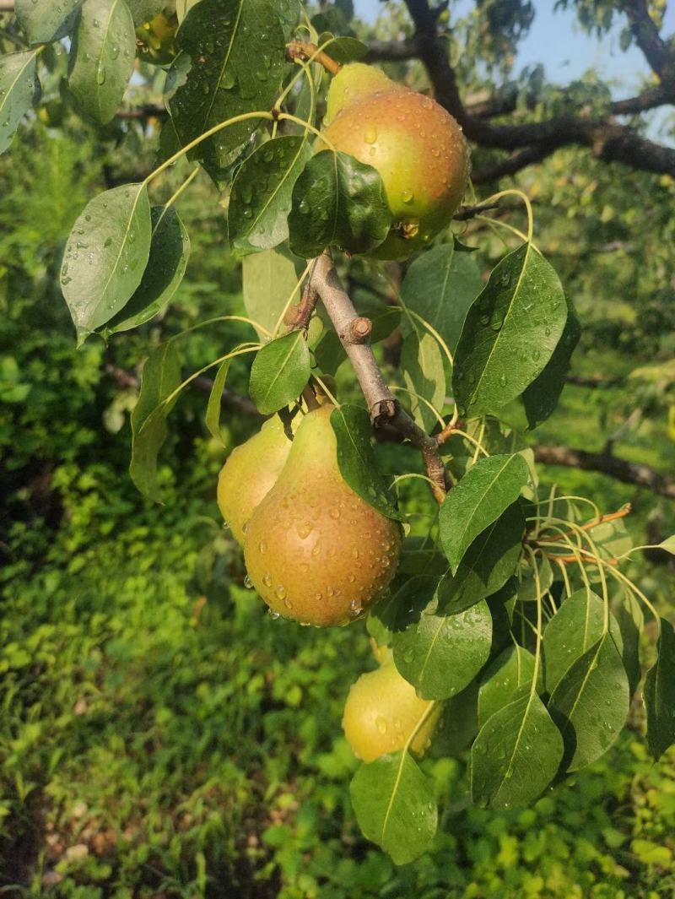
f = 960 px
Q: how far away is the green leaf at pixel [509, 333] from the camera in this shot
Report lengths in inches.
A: 16.3 in
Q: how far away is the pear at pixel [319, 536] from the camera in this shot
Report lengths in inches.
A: 16.1 in
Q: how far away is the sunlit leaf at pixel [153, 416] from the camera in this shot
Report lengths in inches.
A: 17.9 in
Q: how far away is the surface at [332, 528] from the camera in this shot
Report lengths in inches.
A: 16.2 in
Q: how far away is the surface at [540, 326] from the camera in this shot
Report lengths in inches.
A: 16.2 in
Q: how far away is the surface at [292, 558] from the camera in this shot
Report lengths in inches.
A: 16.1 in
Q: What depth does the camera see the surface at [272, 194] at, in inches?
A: 16.1 in
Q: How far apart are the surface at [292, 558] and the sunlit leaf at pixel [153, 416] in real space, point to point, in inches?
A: 4.0 in
